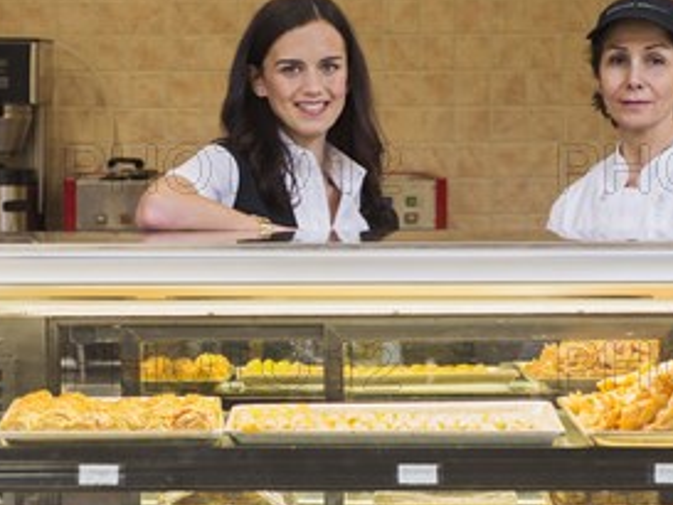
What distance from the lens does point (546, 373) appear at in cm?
332

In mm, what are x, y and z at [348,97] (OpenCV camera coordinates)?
(28, -355, 4218)

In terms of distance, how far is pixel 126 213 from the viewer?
26.0 ft

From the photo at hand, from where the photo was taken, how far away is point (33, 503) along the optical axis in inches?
132

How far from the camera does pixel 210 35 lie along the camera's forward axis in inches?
345

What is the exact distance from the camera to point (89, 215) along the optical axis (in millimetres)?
7966

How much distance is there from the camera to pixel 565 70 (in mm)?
8794

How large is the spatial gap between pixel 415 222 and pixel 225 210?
4548 mm

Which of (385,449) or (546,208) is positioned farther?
(546,208)

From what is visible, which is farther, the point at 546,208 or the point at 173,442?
the point at 546,208

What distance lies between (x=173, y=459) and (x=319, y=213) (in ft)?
3.98

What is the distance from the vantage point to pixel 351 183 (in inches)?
166

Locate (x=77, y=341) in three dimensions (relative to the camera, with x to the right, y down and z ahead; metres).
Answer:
(-0.46, 0.16, 3.26)

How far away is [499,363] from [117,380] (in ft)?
2.25

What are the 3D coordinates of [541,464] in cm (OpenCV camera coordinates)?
(34, 35, 305)

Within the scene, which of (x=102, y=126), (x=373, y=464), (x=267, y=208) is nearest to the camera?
(x=373, y=464)

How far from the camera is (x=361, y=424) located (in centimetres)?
321

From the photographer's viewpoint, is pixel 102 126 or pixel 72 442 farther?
pixel 102 126

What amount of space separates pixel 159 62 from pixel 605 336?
5707 mm

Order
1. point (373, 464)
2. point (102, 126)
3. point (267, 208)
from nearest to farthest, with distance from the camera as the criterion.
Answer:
1. point (373, 464)
2. point (267, 208)
3. point (102, 126)

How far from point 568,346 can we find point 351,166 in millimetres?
1036

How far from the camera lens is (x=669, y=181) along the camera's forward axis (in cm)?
402

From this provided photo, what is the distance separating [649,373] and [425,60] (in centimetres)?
563
